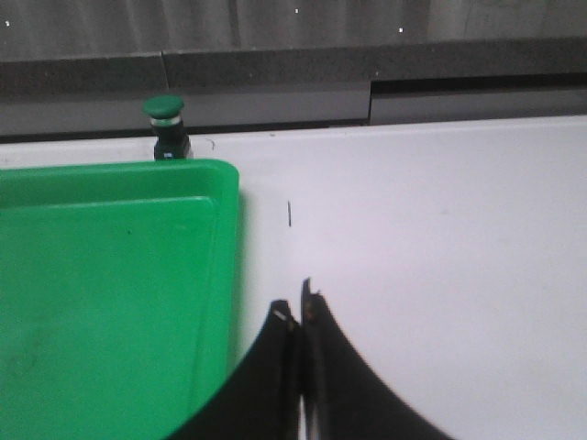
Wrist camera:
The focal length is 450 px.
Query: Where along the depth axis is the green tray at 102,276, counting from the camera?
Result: about 13.1 in
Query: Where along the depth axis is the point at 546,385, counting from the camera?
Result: about 10.0 in
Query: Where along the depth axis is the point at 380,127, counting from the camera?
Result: about 20.9 in
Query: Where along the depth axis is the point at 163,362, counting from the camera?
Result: about 10.7 in
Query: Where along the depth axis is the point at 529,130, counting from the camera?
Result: about 20.3 in
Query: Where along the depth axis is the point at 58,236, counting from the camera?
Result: about 14.8 in
